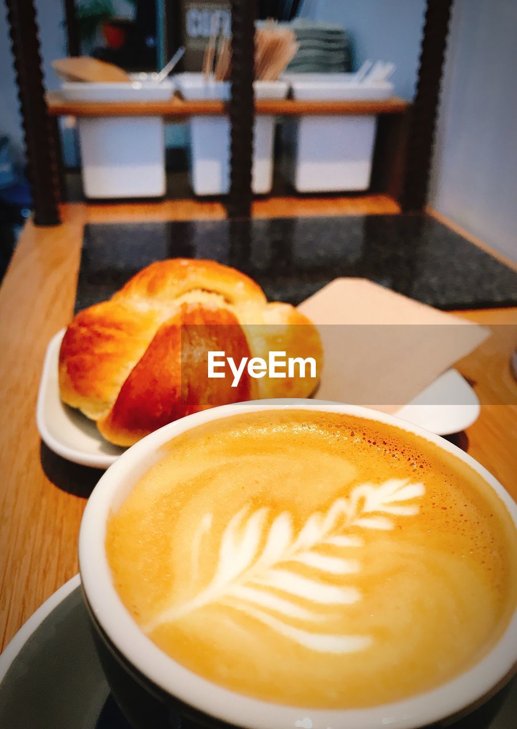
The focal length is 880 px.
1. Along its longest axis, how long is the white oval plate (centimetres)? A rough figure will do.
22 centimeters
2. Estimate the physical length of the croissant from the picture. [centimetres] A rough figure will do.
13 centimeters
